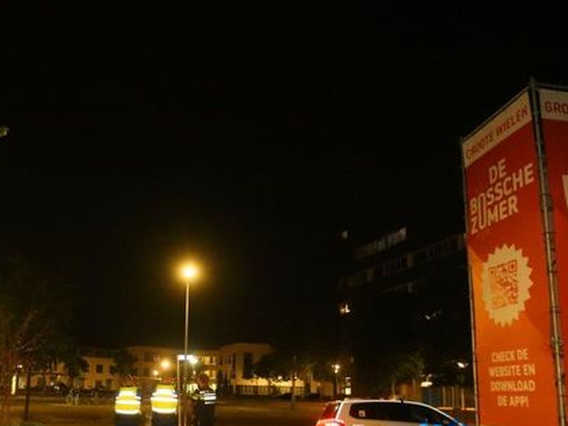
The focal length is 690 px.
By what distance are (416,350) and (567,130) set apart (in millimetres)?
39726

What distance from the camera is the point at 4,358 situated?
12.0 meters

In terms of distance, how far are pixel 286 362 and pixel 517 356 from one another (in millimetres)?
53368

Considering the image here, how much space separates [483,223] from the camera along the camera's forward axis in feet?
37.3

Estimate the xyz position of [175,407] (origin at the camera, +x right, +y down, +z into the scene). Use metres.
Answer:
(-1.86, 3.33, 11.51)

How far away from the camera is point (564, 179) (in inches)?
391

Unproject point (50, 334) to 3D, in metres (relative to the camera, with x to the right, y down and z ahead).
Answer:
(-8.83, 4.60, 25.21)

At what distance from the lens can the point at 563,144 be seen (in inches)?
396

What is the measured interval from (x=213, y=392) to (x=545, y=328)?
17.9 ft

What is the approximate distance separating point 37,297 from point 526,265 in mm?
20274

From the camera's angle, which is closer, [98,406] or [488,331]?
[488,331]

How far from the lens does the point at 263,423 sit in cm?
3310

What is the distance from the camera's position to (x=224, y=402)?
219ft

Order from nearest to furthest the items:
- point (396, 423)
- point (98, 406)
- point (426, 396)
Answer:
point (396, 423), point (98, 406), point (426, 396)

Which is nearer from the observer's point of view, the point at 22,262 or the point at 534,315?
the point at 534,315

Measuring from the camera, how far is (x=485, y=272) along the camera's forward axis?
11.1 m

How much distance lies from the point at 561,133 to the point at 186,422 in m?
18.4

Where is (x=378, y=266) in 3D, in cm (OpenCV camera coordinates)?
(1064, 614, 7905)

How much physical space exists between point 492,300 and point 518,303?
703 mm

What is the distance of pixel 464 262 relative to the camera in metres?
57.4

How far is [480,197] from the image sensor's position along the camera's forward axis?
1153 cm

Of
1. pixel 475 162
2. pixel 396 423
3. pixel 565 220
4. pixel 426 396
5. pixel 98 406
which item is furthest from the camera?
pixel 426 396

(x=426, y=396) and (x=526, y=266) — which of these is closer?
(x=526, y=266)
